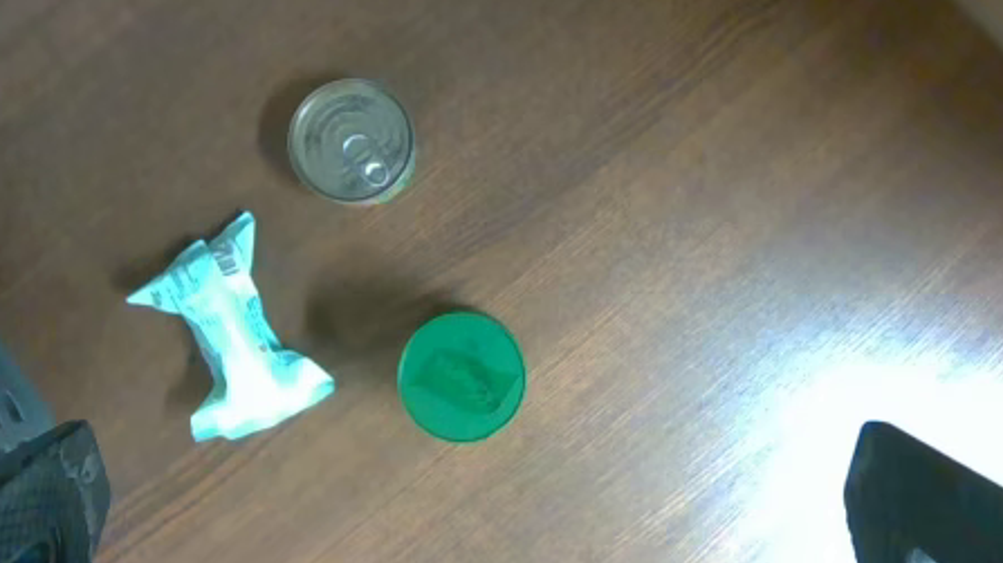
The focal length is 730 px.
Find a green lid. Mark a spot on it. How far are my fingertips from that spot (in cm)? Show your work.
Where the fingertips would meet: at (478, 460), depth ≈ 9.5 cm
Green lid: at (465, 371), depth ≈ 37.0 cm
Forward = object depth − fingertip depth = 37.0 − 9.5 = 27.5 cm
Right of the fingertips ≈ -0.7 cm
Down from the fingertips ≈ 5.6 cm
Total distance = √(forward² + right² + down²) = √(27.5² + (-0.7)² + 5.6²) = 28.1 cm
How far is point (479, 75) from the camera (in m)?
0.478
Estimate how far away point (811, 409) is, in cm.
45.1
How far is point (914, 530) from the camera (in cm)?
8.0
